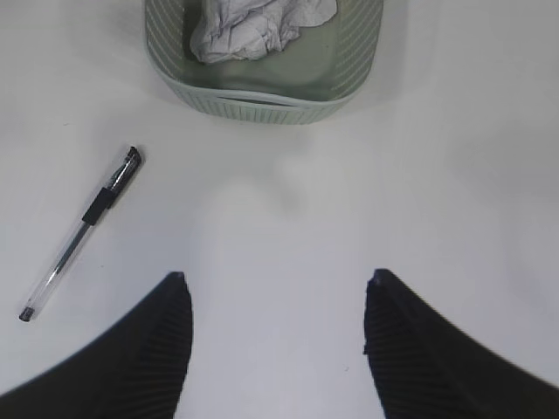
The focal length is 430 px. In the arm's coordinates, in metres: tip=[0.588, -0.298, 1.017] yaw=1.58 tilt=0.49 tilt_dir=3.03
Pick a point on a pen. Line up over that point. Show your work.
Pen: at (109, 192)
Spot straight below the gripper: (253, 240)
Offset right in the image: about -0.111 m
Offset up in the image: about 0.039 m
Image right, in the arm's axes = (cos(yaw), sin(yaw)) = (cos(1.58), sin(1.58)) = (-0.009, 1.000)
Image up, in the arm's axes = (-sin(yaw), cos(yaw)) = (-1.000, -0.009)
Move = offset right * image right + offset up * image up = -0.111 * (-0.009, 1.000) + 0.039 * (-1.000, -0.009) = (-0.038, -0.111) m
Target = tip + move = (0.588, -0.298) + (-0.038, -0.111) = (0.550, -0.409) m
Distance to move = sqrt((-0.038)^2 + (-0.111)^2) = 0.117 m
Lined up already (within 0.02 m)? 0.117 >= 0.02, so no
